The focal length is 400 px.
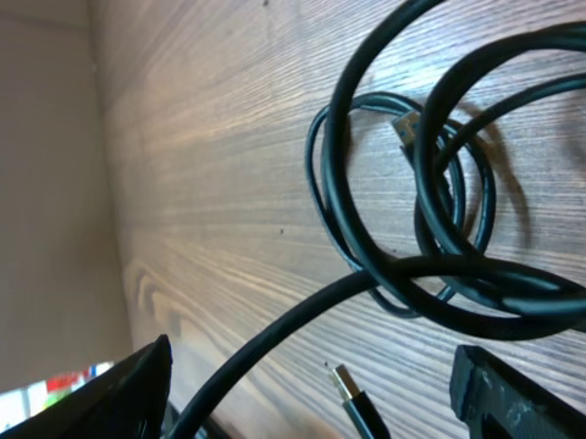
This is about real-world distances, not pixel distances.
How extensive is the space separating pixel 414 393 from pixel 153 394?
0.190 metres

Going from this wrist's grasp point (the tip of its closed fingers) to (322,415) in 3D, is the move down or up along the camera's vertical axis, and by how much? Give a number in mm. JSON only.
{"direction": "down", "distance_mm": 121}

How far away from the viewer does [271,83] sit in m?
0.312

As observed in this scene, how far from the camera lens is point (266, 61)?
0.313 metres

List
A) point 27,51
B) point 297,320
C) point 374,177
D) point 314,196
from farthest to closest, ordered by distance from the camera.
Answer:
point 27,51 → point 314,196 → point 374,177 → point 297,320

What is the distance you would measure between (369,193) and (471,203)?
68 millimetres

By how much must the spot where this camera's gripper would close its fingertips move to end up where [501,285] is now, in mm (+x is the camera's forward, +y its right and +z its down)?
(-5, 43, -19)

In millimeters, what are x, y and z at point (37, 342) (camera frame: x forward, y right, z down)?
(779, -485, 234)

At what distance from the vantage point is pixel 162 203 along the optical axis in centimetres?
56.3

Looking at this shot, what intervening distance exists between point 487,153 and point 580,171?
3.9 cm

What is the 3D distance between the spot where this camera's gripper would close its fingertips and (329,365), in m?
0.218

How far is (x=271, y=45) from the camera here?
0.305m

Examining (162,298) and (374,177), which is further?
(162,298)

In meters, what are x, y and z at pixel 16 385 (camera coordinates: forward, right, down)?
(0.767, -0.514, 0.311)

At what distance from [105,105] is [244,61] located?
53.9 centimetres

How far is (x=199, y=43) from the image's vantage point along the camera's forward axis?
407mm

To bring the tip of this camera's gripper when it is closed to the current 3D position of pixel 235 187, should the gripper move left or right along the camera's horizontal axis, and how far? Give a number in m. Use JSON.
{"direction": "left", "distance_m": 0.060}

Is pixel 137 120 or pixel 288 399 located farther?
pixel 137 120

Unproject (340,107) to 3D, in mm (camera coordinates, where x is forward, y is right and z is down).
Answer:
(108, 13, -31)

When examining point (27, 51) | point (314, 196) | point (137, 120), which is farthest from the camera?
point (27, 51)

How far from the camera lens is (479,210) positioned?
0.183 meters

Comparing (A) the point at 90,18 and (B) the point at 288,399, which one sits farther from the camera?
(A) the point at 90,18

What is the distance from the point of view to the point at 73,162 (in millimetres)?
795

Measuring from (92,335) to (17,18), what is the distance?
2.000 feet

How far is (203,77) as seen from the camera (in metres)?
0.409

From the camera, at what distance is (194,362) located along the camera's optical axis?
54.8 centimetres

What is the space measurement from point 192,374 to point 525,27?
1.833 ft
